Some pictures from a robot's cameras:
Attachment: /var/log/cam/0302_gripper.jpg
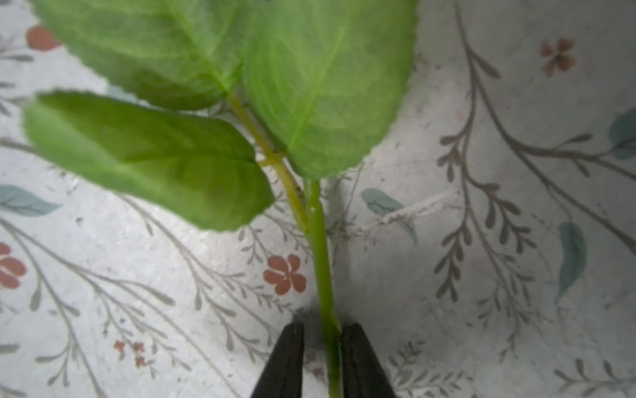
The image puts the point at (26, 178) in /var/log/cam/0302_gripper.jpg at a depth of 0.085 m.
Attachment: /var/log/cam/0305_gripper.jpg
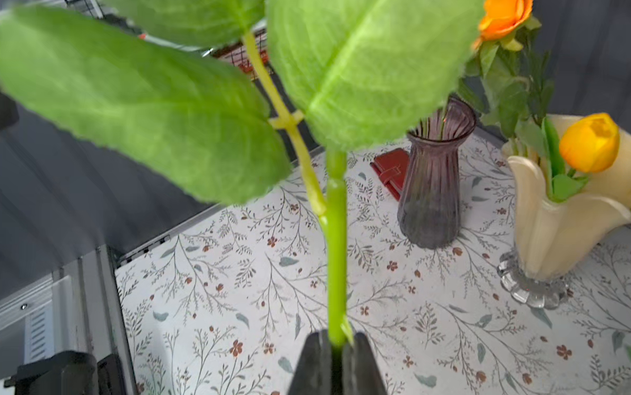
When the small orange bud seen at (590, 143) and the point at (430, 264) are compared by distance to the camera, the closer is the small orange bud seen at (590, 143).
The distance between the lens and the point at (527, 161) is 0.351 m.
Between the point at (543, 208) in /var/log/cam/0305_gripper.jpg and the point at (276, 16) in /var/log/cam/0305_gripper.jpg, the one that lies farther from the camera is the point at (543, 208) in /var/log/cam/0305_gripper.jpg.
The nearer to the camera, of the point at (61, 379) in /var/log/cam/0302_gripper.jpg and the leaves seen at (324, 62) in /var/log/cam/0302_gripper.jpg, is the leaves seen at (324, 62) in /var/log/cam/0302_gripper.jpg.
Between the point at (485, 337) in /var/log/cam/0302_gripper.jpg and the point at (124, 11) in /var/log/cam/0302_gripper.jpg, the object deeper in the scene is the point at (485, 337) in /var/log/cam/0302_gripper.jpg.
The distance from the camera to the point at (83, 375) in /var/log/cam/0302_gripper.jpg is 0.103 m.
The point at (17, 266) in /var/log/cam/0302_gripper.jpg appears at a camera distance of 0.092 m.
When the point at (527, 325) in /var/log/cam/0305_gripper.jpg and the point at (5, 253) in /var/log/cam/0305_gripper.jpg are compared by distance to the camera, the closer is the point at (527, 325) in /var/log/cam/0305_gripper.jpg.
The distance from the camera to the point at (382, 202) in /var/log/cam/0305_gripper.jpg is 0.649 m.
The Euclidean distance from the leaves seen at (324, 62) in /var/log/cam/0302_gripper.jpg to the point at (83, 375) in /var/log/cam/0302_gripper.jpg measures 0.125 m.
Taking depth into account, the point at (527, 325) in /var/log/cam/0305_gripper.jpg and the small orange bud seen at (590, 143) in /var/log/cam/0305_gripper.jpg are 0.335 m apart.
